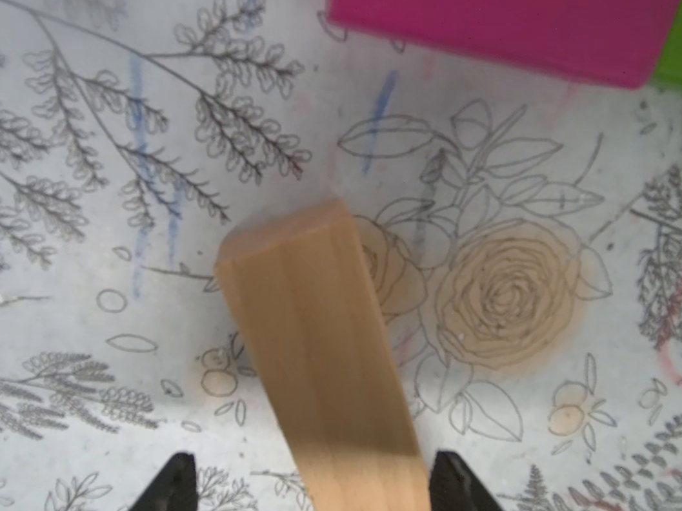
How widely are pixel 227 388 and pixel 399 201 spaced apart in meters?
0.061

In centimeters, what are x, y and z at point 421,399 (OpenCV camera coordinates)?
(2.1, 3.6, 12.1)

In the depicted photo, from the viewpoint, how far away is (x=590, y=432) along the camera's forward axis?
0.440 ft

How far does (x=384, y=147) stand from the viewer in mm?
94

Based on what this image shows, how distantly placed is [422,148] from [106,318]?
81mm

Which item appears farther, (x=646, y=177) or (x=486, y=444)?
(x=486, y=444)

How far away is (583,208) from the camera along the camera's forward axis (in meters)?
0.107

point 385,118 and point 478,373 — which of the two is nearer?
point 385,118

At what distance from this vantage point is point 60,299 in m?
0.096

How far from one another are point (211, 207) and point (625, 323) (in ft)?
0.361

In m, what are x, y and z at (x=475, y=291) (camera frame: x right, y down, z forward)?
(0.033, 0.008, 0.111)

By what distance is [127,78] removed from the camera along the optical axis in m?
0.082

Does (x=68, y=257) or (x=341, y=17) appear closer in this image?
(x=341, y=17)

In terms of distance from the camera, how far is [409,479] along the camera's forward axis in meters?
0.107

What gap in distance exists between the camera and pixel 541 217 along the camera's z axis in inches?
4.17

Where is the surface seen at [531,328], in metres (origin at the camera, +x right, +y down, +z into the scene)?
(0.049, 0.017, 0.117)

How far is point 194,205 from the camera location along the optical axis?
93 mm

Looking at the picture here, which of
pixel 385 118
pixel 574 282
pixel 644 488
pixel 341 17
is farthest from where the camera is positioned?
pixel 644 488

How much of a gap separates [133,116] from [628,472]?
0.167 meters

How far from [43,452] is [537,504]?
0.143m

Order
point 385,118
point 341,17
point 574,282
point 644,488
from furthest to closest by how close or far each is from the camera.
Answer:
point 644,488 → point 574,282 → point 385,118 → point 341,17

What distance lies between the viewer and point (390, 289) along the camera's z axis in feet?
0.352
